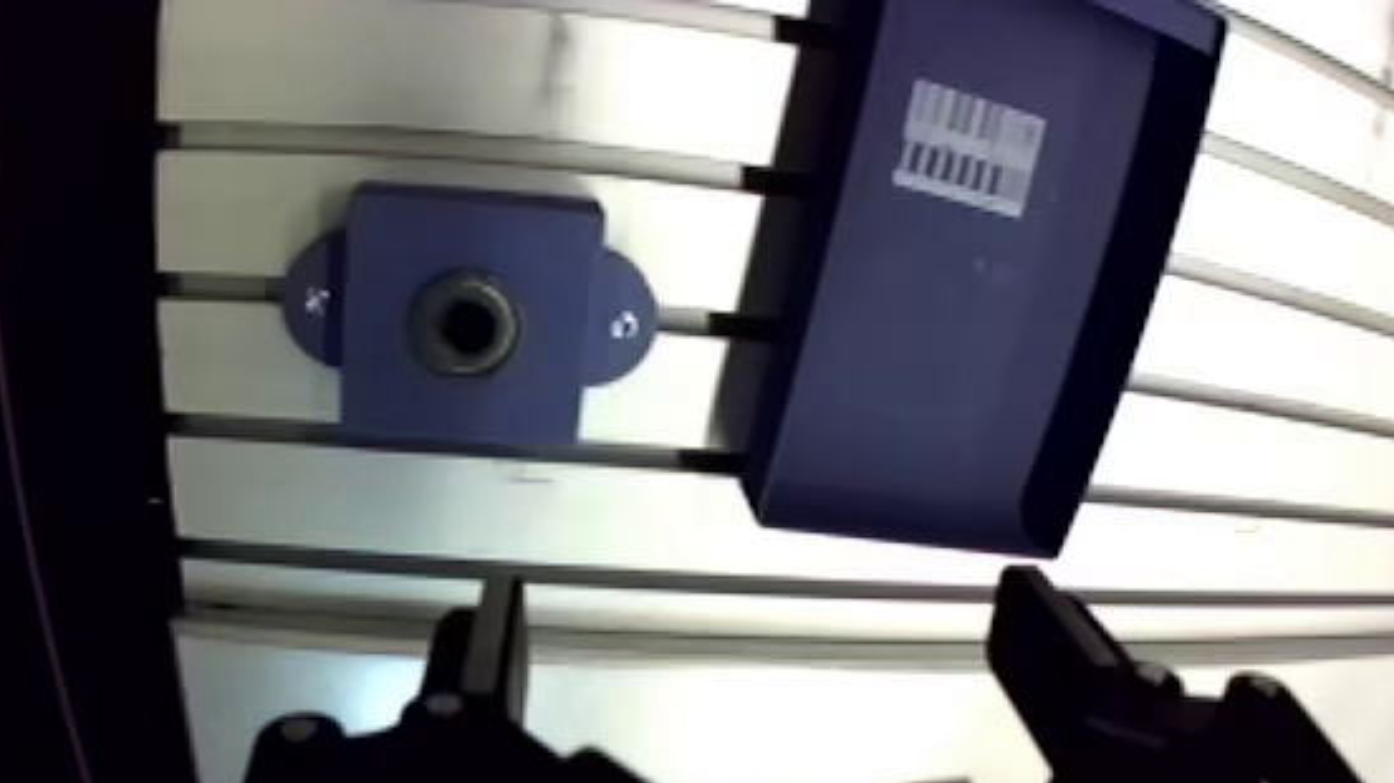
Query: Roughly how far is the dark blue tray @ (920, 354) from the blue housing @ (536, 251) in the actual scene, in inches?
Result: 5 in.
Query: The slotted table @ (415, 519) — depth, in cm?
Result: 34 cm.
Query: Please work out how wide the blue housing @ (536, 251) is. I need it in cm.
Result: 8 cm.
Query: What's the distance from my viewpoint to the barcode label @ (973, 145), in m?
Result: 0.28 m.
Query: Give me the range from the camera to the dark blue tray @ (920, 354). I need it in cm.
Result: 32 cm.
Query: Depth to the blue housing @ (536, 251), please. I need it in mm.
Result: 275 mm.
